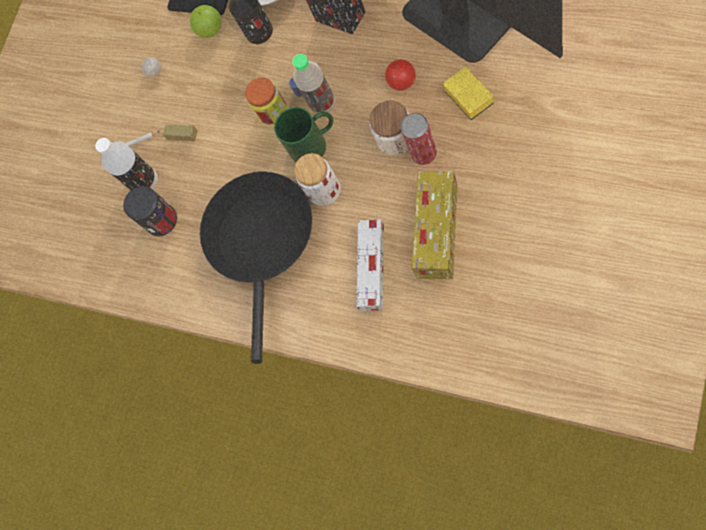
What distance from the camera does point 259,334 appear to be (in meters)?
1.706

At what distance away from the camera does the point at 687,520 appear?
2.213 metres

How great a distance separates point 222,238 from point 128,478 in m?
1.056

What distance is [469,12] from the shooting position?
188.0cm

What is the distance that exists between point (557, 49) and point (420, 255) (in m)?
0.477

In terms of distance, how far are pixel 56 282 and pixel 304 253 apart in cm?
55.5

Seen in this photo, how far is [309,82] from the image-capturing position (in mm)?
1774

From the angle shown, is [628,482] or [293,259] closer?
[293,259]

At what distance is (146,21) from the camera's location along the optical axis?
81.73 inches

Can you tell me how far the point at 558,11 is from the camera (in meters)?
1.582

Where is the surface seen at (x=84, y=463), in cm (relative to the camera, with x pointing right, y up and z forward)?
(-79.2, -58.4, 261.7)

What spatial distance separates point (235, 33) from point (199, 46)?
0.285 feet

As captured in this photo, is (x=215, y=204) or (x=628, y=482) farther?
(x=628, y=482)

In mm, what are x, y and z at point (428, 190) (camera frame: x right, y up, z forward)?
(145, 144, 1712)

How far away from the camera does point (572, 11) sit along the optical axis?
1.838m

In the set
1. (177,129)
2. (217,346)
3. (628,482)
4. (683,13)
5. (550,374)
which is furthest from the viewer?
(217,346)

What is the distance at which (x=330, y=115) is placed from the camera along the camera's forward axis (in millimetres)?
1810
